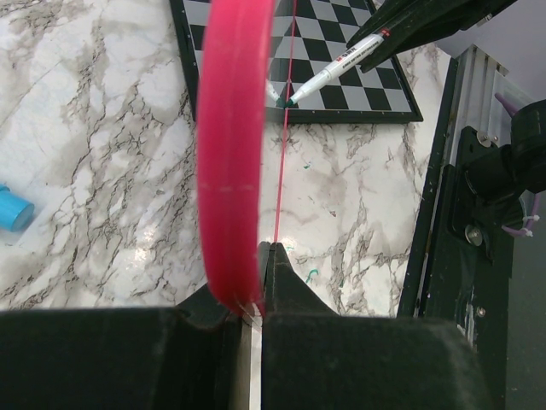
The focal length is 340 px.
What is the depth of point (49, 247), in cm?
25.9
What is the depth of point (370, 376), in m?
0.03
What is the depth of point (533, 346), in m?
0.42
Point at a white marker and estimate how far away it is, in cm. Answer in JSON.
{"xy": [364, 47], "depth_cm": 21.0}
